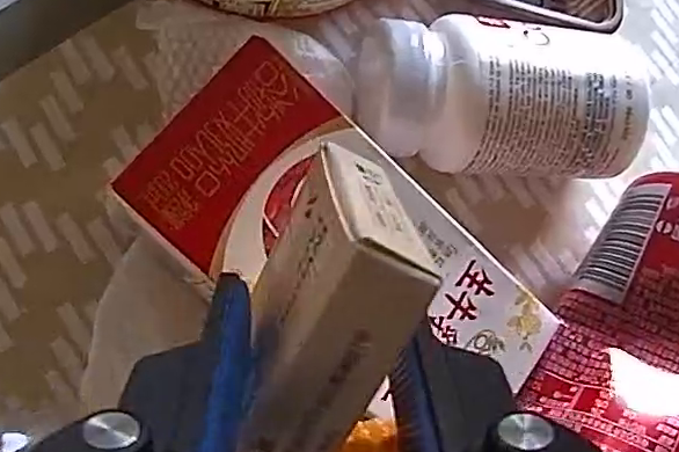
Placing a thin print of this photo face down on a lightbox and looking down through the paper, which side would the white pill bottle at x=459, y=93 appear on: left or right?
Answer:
left
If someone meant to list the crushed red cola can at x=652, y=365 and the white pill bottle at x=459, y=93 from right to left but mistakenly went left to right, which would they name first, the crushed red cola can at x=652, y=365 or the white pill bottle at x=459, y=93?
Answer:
the white pill bottle
